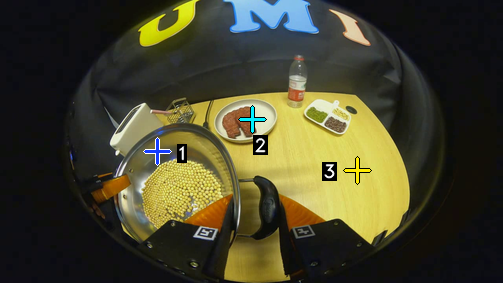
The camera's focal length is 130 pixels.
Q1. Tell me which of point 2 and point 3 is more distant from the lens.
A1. point 2

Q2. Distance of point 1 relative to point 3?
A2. 0.489 m

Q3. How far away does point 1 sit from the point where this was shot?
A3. 0.208 m

